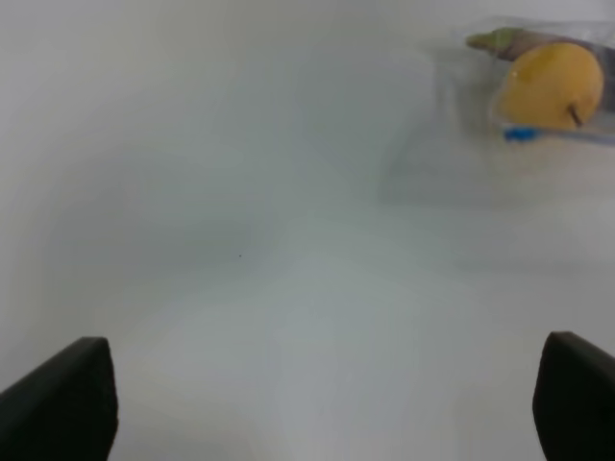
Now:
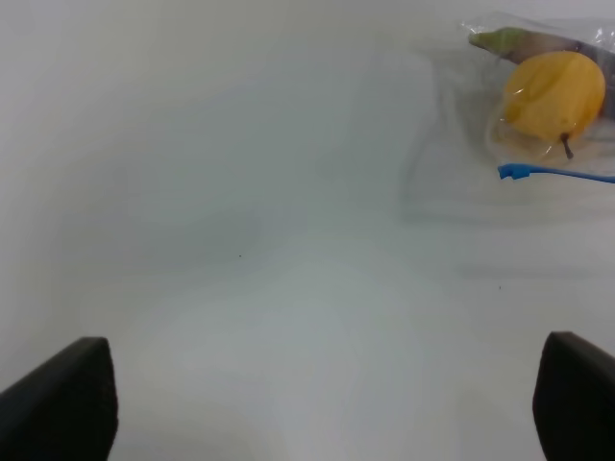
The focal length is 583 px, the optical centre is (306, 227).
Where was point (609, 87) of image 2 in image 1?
[608, 78]
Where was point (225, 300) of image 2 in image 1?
[224, 298]
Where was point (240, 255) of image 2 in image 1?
[239, 253]
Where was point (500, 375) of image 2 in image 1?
[501, 369]
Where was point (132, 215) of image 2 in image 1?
[129, 214]
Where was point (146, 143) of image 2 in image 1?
[142, 141]
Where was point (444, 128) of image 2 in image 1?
[442, 122]
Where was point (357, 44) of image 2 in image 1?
[354, 39]
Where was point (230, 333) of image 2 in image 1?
[229, 332]
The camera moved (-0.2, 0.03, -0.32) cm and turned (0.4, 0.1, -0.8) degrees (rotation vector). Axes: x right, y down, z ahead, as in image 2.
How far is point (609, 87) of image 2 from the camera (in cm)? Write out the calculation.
In image 1: (608, 78)
Lens distortion: small
Without the rotation = (608, 78) rotated by (-0.4, -0.1, 0.8) degrees = (608, 87)
Shift in x = 608 - 609 = -1 px, too small to triangulate
Estimated depth ≈ 51.2 cm
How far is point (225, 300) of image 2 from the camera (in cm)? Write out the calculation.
In image 1: (224, 298)
Lens distortion: small
Without the rotation = (224, 298) rotated by (-0.4, -0.1, 0.8) degrees = (222, 301)
Shift in x = 222 - 225 = -3 px, too small to triangulate
Estimated depth ≈ 43.3 cm
